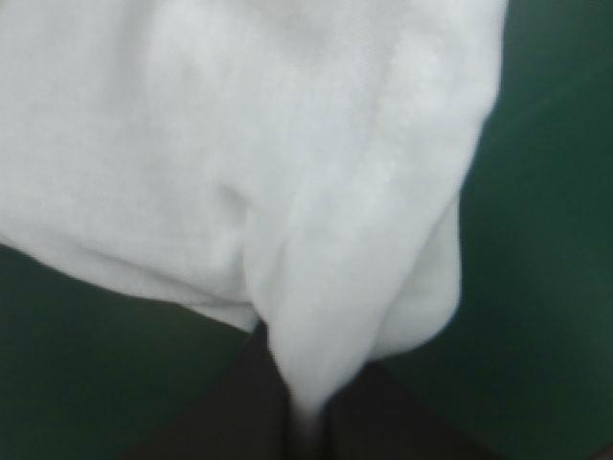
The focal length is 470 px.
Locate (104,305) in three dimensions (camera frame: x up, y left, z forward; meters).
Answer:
(-0.023, 0.046, 0.111)

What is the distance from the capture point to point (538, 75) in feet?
0.303

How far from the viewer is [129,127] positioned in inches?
3.74

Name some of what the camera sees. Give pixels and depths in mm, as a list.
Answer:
- T-shirt [240, 144]: 91 mm

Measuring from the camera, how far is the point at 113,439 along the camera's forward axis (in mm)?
124

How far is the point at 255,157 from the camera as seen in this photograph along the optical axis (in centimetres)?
9.1

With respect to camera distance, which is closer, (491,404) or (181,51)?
(181,51)

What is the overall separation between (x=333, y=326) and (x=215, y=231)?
0.031 metres

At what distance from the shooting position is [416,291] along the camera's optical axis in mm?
95

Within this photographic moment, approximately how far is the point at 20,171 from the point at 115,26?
0.035m

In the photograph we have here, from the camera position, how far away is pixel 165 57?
9.2 centimetres

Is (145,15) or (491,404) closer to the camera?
(145,15)

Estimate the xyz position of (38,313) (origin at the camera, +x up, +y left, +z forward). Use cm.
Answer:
(-2.5, 6.2, 11.2)

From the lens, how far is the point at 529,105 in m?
0.094

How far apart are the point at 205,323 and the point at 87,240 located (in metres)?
0.033

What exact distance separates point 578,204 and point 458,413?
59mm

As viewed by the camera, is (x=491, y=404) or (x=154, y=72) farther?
(x=491, y=404)

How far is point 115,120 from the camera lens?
0.095 metres
